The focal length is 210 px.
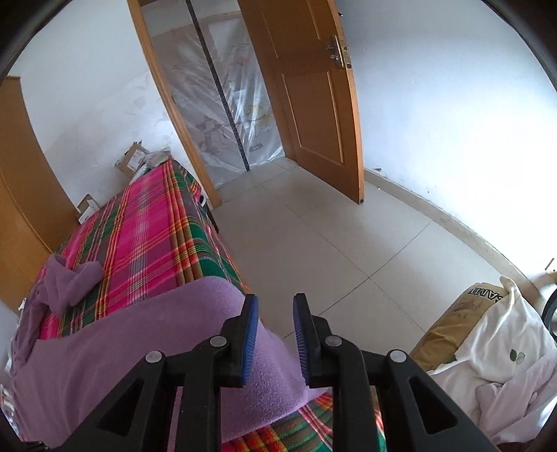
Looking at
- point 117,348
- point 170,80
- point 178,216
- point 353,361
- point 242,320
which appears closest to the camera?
point 353,361

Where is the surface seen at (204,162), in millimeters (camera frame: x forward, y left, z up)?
(1678, 620, 710)

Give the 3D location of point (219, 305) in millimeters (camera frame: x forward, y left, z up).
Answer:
(167, 47, -51)

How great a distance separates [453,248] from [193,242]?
122.2cm

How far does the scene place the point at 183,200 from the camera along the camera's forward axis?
12.95 inches

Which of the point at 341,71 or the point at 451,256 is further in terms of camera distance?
the point at 451,256

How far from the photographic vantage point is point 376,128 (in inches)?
41.87

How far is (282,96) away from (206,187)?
93.0cm

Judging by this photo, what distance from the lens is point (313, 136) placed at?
1333 mm

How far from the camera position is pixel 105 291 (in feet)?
0.719

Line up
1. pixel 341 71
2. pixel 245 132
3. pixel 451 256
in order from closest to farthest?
1. pixel 341 71
2. pixel 451 256
3. pixel 245 132

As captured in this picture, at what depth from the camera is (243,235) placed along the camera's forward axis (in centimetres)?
135.8

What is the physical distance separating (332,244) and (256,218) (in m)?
0.576

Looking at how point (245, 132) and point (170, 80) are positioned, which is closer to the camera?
point (170, 80)

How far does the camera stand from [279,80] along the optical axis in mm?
1237

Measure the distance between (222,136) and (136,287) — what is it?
5.731ft

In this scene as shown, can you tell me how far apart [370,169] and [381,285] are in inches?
34.52

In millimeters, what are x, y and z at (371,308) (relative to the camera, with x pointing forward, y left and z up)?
(820, -406, -277)

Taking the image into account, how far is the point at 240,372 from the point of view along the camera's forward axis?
0.068 metres

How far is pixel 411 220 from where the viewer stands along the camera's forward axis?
1.070m

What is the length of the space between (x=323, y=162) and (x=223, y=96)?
0.997 m

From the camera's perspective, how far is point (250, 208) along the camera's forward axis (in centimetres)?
154.3

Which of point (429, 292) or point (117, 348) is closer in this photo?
point (117, 348)
